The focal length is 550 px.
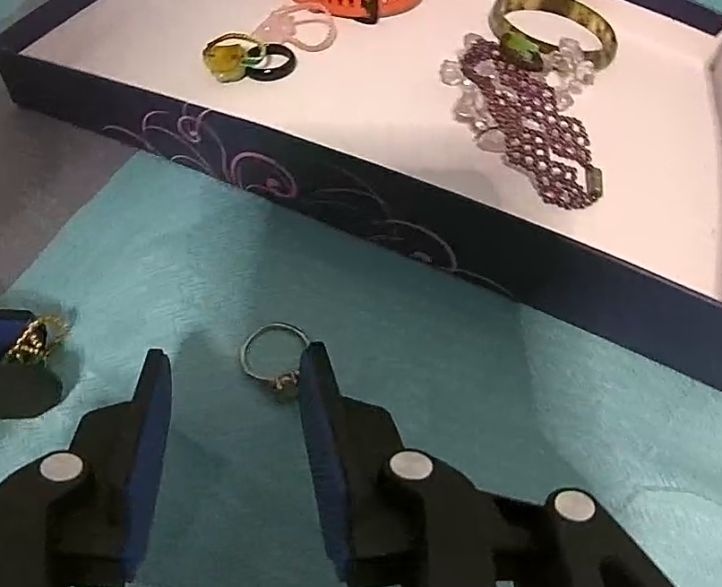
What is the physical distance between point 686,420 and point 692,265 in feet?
0.179

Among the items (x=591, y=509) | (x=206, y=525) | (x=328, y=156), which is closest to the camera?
(x=591, y=509)

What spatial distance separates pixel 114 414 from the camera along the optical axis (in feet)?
0.294

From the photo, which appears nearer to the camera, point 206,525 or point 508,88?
point 206,525

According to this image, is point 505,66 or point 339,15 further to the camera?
point 339,15

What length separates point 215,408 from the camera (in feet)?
0.428

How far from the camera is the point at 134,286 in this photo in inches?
5.85

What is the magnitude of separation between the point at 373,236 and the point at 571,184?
0.071 meters

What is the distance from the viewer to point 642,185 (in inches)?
6.98

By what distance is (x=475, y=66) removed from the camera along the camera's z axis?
186 mm

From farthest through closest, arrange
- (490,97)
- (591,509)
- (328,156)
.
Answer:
(490,97) → (328,156) → (591,509)

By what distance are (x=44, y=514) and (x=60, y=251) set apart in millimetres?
116

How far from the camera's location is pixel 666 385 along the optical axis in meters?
0.137

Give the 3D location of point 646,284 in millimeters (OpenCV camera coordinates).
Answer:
(70, 0, 121)

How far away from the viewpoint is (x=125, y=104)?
6.31 inches

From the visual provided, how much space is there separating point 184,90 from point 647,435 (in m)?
0.200

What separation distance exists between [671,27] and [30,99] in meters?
0.305

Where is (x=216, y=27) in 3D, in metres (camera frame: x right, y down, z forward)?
(-0.063, -0.123, 0.225)

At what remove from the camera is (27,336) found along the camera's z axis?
0.125 m

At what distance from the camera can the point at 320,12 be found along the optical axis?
0.228m

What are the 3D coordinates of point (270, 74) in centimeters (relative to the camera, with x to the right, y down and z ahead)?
(-3.3, -8.5, 19.9)

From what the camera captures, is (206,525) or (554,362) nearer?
(206,525)

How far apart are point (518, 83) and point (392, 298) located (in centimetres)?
9.4
